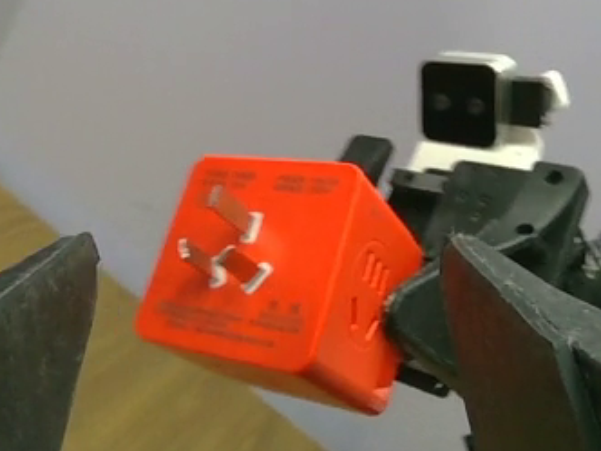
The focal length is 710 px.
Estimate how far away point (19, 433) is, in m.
0.108
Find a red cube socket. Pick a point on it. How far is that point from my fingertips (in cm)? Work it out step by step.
Where the fingertips would meet: at (268, 248), depth ≈ 14.9 cm
Red cube socket: at (285, 256), depth ≈ 19.5 cm
Ahead = object depth - fingertip depth = 19.5 - 14.9 = 4.6 cm
Right of the fingertips ≈ 0.3 cm
Down from the fingertips ≈ 0.7 cm
Total distance = √(ahead² + right² + down²) = √(4.6² + 0.3² + 0.7²) = 4.7 cm
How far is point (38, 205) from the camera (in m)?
0.872
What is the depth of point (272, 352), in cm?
18.2
